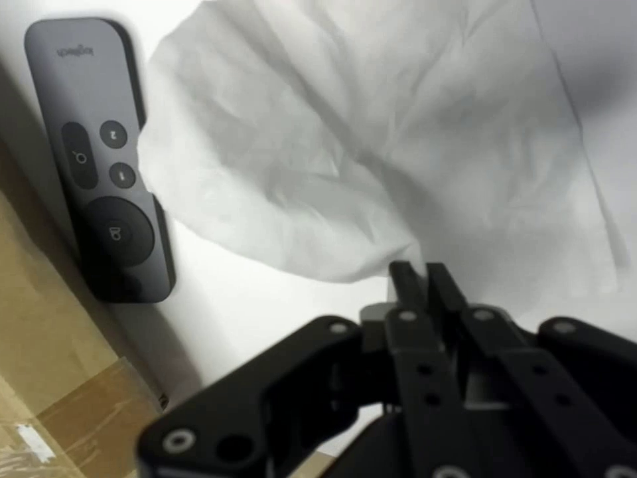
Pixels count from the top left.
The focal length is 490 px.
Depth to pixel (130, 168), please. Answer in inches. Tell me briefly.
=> From the lens, pixel (130, 168) is about 9.2 in away.
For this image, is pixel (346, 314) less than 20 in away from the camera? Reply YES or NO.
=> YES
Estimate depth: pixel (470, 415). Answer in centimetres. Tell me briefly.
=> The camera is separated from pixel (470, 415) by 9.3 cm.
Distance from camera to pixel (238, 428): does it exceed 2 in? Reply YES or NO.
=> YES
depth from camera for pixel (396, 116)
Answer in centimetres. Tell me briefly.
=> Relative to the camera, pixel (396, 116) sits at a depth of 20.8 cm.
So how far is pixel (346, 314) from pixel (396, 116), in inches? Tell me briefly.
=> The estimated distance from pixel (396, 116) to pixel (346, 314) is 4.3 in.
